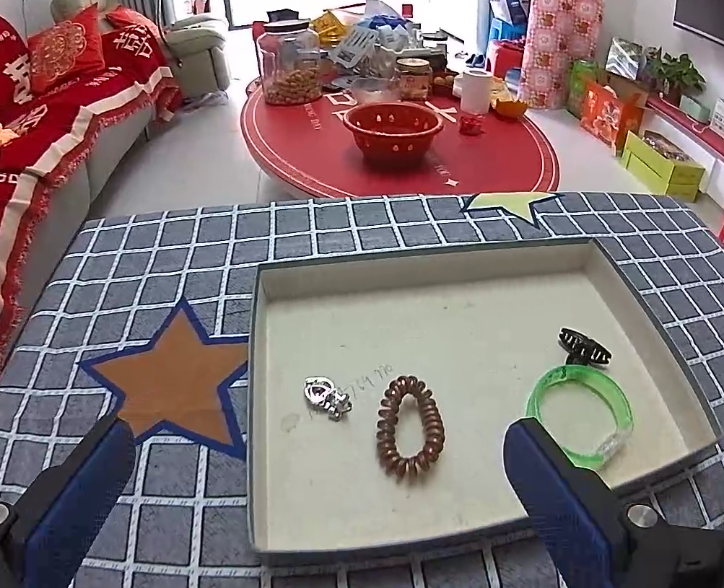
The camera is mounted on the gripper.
The point at (608, 353) is how far from the camera? (in inches)
Answer:
approx. 11.2 in
Depth reading at the point at (632, 138)? (in inches)
Answer:
approx. 66.3 in
Does the gap between the lens and the point at (450, 29) exceed 90 in? Write 1 for yes and 0 for no.
Answer:
1
How far does the camera sit from the point at (208, 303)? (in inches)
Answer:
approx. 13.5 in
Between the point at (13, 304) and the point at (69, 221), which is at greater depth?
Answer:
the point at (69, 221)
Now find how far the point at (81, 97) is from the point at (13, 304). (in inches)
Answer:
approx. 34.9 in
Work out how far the point at (81, 97) is from the camera's viewpoint. (in inches)
Answer:
approx. 48.0 in
